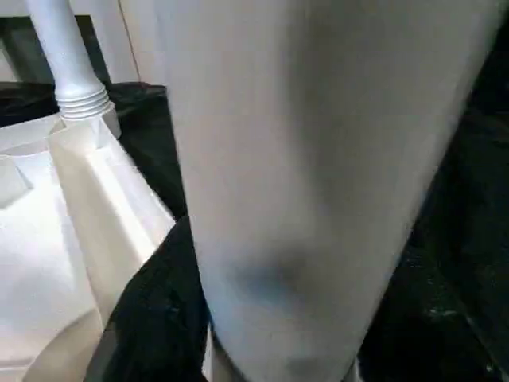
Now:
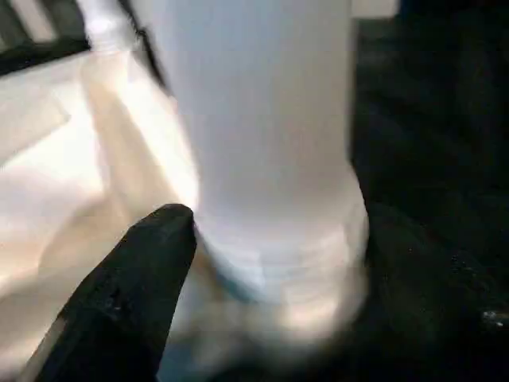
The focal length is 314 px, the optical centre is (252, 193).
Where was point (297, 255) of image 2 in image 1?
out of view
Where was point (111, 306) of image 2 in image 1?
on the gripper
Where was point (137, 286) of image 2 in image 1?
on the gripper
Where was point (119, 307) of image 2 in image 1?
on the gripper
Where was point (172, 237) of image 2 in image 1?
on the gripper
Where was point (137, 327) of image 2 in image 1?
on the gripper
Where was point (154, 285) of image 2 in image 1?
on the gripper
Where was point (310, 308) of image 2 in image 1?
out of view
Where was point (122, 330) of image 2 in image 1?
on the gripper
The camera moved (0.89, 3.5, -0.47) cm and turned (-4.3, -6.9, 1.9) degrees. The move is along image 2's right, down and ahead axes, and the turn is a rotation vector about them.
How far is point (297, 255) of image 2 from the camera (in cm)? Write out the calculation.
Same point in image 1: out of view, so can't triangulate
Depth ≈ 6.9 cm
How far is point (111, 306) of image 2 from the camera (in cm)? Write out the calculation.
Same point in image 1: it moves with the camera, so can't triangulate
Depth ≈ 5.1 cm
